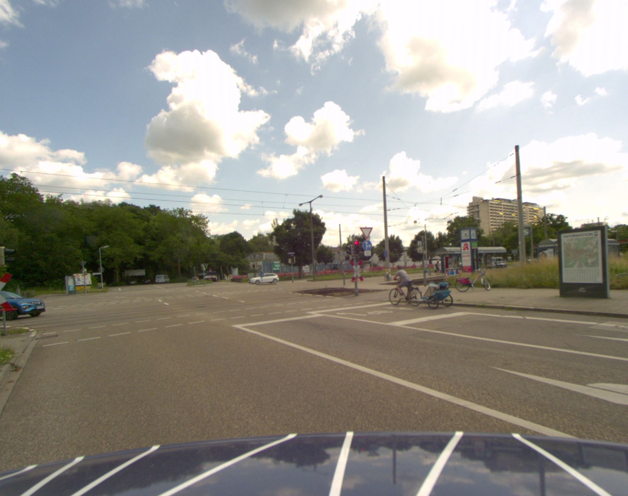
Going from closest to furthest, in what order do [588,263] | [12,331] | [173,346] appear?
[173,346]
[588,263]
[12,331]

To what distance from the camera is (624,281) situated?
36.2ft

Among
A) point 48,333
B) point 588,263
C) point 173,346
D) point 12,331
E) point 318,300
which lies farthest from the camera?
point 318,300

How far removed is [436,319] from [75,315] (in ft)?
60.6

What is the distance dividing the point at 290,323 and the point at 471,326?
545 cm

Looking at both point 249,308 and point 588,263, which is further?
point 249,308

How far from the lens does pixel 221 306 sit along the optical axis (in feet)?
59.8

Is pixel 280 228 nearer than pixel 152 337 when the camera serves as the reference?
No

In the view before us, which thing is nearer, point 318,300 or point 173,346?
point 173,346

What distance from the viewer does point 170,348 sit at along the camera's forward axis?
799cm

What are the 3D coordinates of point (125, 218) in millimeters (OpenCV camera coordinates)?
(-38911, -5918, 73588)

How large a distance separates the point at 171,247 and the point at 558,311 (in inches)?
2996

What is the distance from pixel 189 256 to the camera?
264ft

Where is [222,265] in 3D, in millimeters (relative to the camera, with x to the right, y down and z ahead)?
(-20389, 4276, 76518)

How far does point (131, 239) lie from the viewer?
72010mm

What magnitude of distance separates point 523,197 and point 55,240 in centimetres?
6608

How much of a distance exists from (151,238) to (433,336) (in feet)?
261

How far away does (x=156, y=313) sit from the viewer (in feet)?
55.7

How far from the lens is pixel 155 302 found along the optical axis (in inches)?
926

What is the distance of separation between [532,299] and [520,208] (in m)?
11.9

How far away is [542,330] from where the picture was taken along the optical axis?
23.0ft

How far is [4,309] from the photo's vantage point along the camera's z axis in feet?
37.0

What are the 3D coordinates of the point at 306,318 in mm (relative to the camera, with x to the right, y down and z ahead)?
(-204, 2502, 11360)
